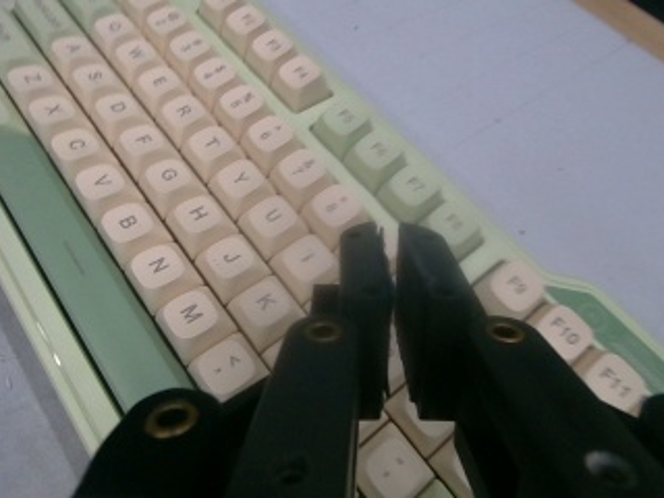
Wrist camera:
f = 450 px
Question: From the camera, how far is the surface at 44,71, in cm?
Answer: 17.1 centimeters

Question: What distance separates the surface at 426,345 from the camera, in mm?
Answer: 79 millimeters

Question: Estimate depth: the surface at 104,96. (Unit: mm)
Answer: 171 millimeters

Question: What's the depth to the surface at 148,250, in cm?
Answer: 13.8 centimeters

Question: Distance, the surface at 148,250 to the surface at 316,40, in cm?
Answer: 17.0 centimeters

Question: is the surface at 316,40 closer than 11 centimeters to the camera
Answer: No

